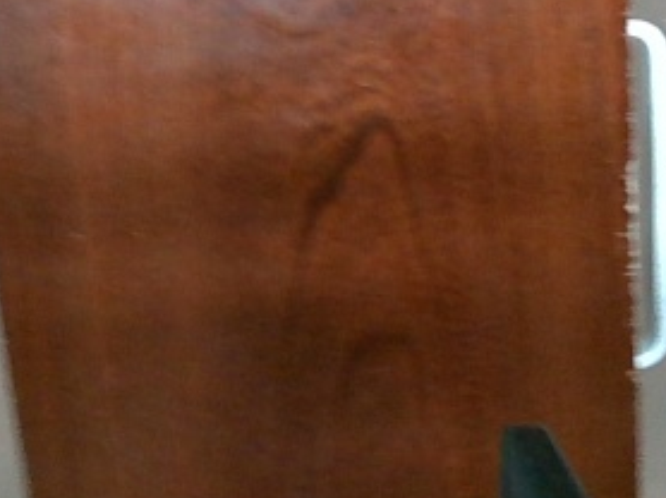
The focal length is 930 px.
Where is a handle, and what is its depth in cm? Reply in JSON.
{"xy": [657, 192], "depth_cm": 57.7}
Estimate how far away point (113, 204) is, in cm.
36.2
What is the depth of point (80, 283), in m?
0.368
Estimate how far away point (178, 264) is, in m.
0.367
